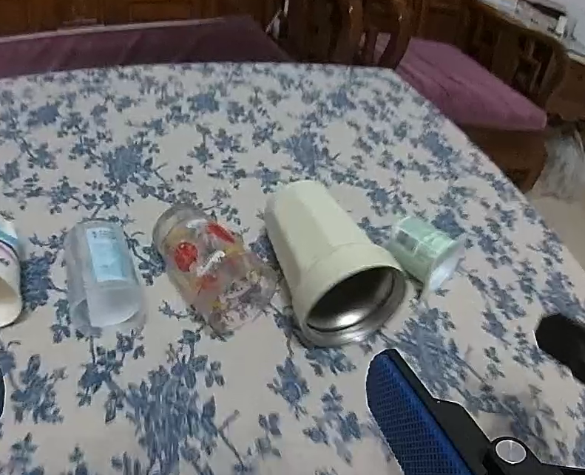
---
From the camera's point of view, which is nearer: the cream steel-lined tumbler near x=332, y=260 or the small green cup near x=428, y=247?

The cream steel-lined tumbler.

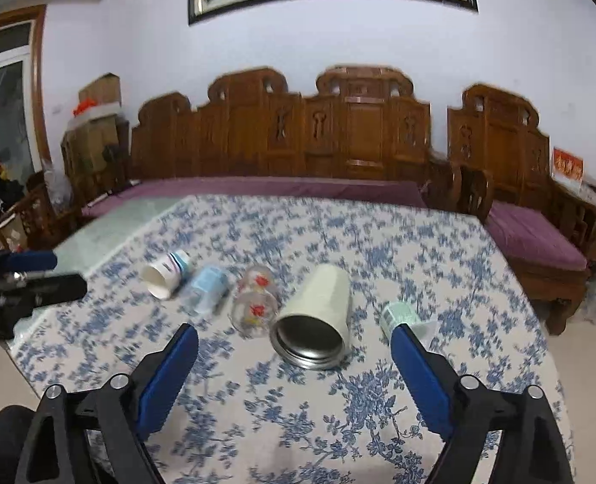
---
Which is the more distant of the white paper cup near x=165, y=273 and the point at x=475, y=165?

The point at x=475, y=165.

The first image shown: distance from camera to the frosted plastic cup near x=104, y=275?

30.6 centimetres.

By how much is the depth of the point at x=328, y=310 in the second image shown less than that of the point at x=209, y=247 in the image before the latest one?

7.3 centimetres.

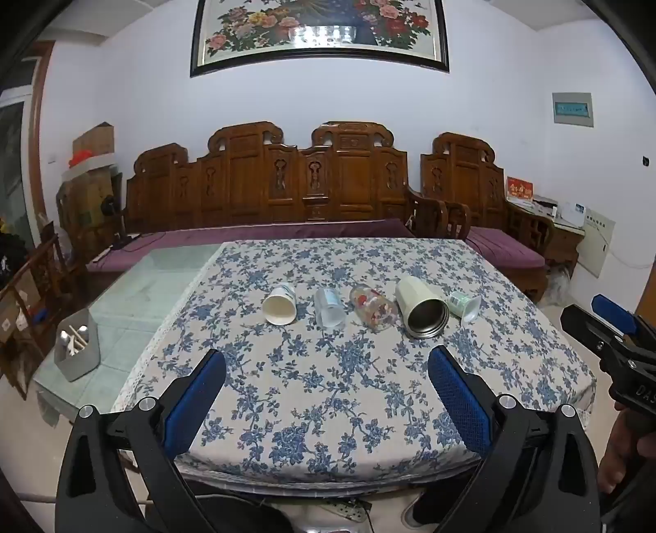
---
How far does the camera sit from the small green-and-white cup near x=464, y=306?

47.5 centimetres.

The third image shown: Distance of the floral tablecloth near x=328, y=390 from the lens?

36.5 centimetres.

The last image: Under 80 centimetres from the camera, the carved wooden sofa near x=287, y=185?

No.

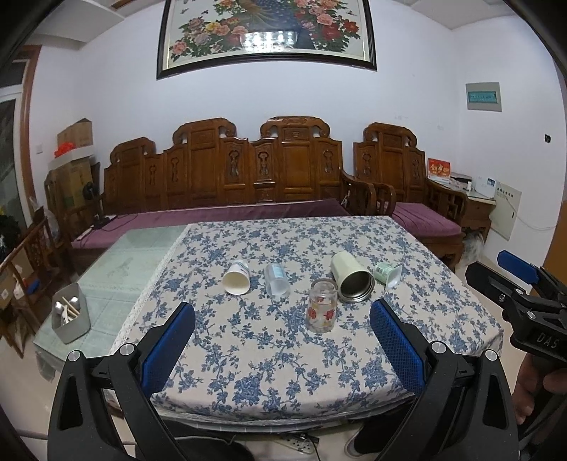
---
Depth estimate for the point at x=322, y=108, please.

142.4 centimetres.

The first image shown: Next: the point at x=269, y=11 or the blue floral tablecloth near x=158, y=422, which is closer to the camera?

The blue floral tablecloth near x=158, y=422.

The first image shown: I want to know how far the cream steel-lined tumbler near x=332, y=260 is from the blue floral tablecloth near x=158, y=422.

17.0 centimetres.

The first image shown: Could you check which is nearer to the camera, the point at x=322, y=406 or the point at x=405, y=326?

The point at x=322, y=406.

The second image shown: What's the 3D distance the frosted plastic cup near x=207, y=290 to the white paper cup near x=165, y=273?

9.6 centimetres.

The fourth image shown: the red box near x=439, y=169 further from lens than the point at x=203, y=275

Yes.

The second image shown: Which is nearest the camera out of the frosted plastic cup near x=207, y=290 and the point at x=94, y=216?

The frosted plastic cup near x=207, y=290.

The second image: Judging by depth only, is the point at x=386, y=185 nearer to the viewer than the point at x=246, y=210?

No.

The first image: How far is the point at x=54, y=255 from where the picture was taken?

37.6 centimetres.

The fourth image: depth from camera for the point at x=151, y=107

130.9 centimetres.

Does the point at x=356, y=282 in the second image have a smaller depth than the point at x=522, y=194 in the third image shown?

Yes.

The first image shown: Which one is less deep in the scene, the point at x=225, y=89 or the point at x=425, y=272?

The point at x=425, y=272.

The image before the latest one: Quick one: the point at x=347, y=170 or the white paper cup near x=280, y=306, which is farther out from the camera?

The point at x=347, y=170.

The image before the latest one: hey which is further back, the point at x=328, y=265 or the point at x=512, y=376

The point at x=328, y=265.

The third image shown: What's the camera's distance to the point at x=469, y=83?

118.4 centimetres.

